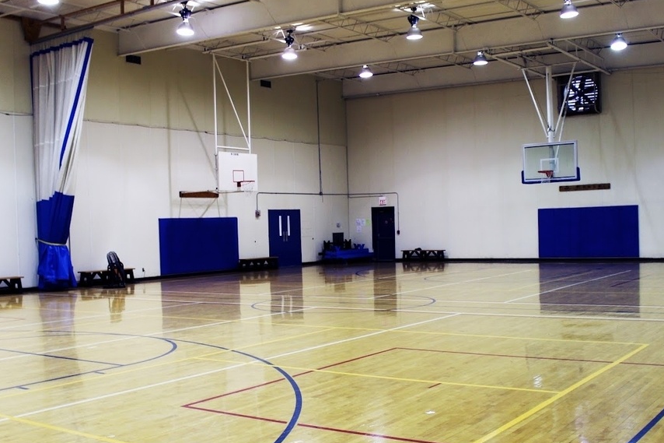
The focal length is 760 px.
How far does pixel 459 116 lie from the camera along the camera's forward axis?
31.1m

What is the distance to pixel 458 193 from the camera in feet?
102

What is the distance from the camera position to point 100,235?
23.8 meters

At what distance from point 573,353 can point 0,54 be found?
18660 mm

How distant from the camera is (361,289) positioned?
19.7 meters

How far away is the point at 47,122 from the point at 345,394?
56.4 ft

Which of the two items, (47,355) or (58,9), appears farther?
(58,9)

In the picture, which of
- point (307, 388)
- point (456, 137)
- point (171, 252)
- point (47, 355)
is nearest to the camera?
point (307, 388)

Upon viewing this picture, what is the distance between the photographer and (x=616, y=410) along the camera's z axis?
6.60m

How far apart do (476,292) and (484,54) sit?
452 inches

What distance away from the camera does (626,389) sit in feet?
24.2

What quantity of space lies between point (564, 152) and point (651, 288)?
9.23 metres

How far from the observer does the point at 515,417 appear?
651 cm

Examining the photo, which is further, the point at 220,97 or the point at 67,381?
the point at 220,97

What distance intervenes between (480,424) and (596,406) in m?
1.23

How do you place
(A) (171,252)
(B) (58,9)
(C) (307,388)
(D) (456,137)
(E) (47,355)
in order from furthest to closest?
(D) (456,137) > (A) (171,252) > (B) (58,9) > (E) (47,355) > (C) (307,388)

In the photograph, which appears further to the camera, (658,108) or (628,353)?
(658,108)

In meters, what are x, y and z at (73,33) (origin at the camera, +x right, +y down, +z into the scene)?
(-7.35, -5.34, 21.86)

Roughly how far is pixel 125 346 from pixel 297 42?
1684cm

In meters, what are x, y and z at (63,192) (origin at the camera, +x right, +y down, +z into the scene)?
(-7.56, -0.80, 21.49)

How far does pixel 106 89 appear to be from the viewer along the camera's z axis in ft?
79.2

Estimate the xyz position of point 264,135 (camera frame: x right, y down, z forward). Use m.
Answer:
(-2.62, -3.37, 29.76)

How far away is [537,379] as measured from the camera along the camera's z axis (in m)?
7.98
